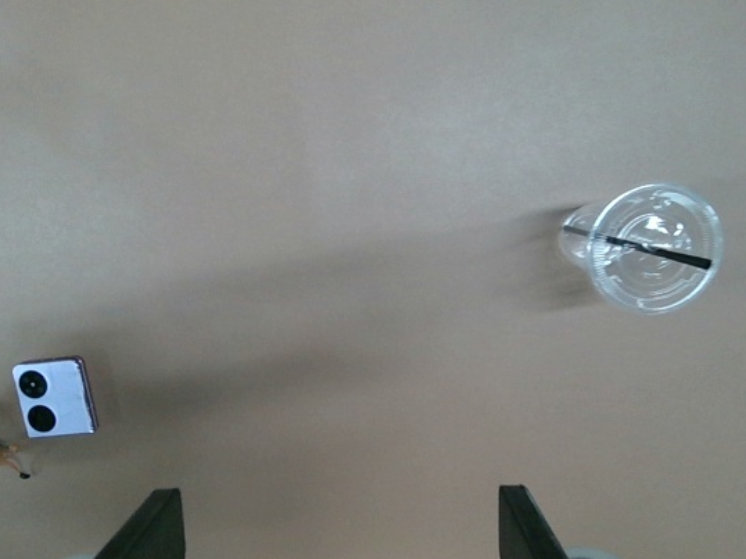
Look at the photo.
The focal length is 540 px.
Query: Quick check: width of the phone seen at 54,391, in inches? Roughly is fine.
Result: 3 inches
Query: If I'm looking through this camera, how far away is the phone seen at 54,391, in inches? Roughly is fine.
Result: 23 inches
